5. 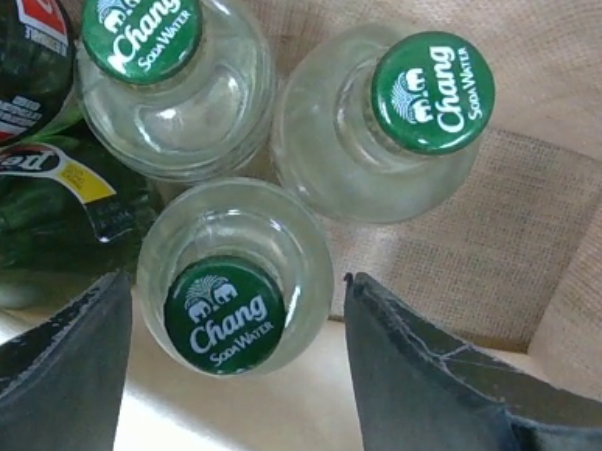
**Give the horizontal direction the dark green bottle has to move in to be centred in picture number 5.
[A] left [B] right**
[B] right

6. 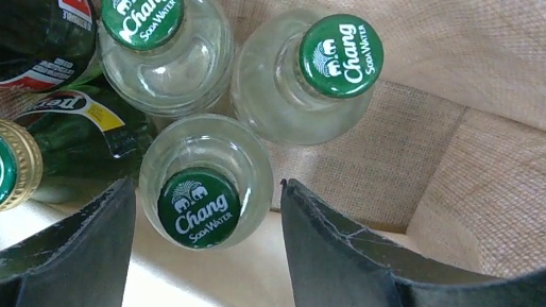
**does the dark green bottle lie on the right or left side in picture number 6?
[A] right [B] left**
[B] left

